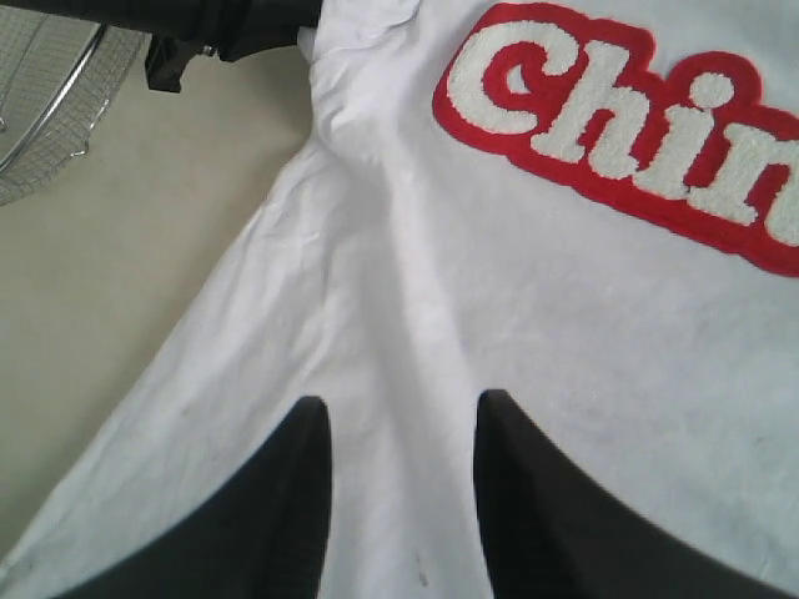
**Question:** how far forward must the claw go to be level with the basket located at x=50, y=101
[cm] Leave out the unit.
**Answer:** 32.7

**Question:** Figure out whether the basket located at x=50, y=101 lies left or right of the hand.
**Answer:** left

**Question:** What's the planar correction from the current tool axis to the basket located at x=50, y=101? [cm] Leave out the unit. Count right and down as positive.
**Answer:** [-22.7, -3.5]

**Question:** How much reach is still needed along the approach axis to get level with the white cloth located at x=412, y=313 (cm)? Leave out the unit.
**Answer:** 17.5

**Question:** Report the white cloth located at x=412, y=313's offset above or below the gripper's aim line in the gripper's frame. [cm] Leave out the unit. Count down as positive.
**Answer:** 5.2

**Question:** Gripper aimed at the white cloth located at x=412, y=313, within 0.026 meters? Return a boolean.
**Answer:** False

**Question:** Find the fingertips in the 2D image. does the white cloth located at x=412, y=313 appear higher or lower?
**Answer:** Higher

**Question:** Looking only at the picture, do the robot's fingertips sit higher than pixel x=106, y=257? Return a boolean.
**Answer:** False

